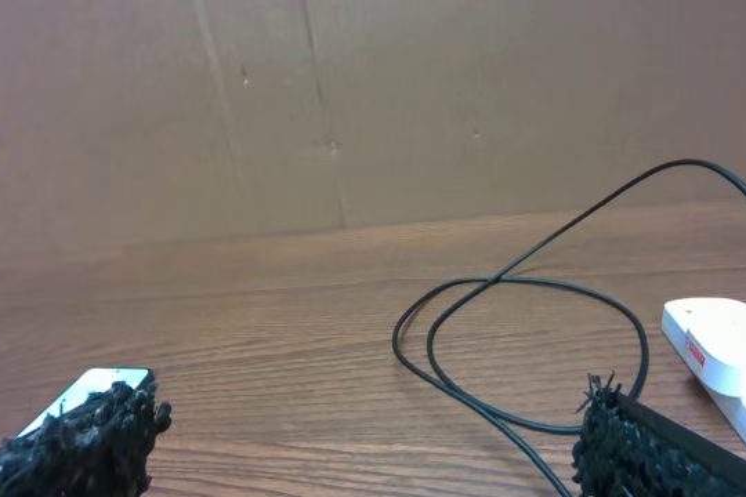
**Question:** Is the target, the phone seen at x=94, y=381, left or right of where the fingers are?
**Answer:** left

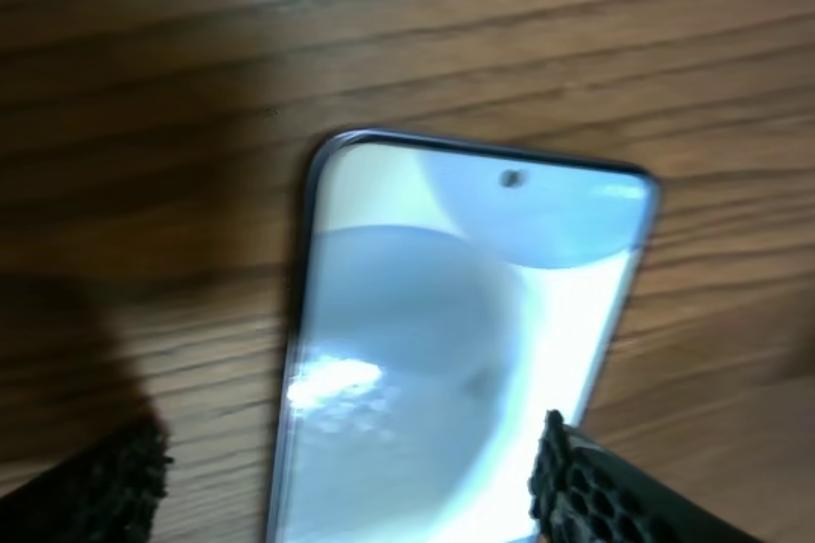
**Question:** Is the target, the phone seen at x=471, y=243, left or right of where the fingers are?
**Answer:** right

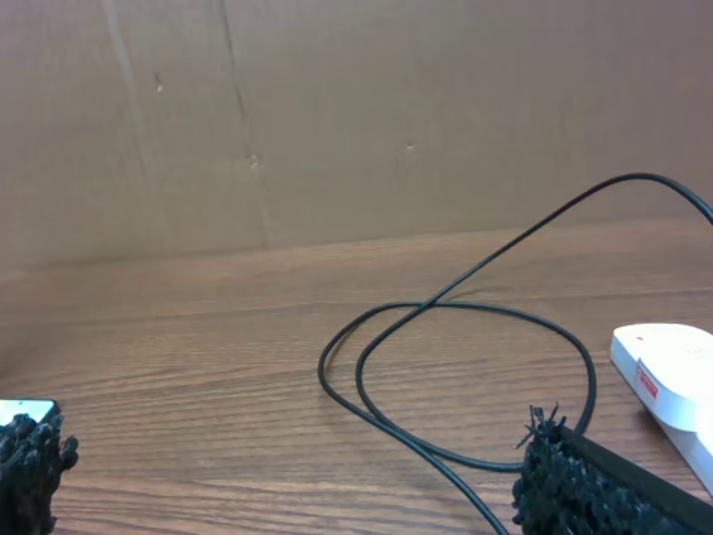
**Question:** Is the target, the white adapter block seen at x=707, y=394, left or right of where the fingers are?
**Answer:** right

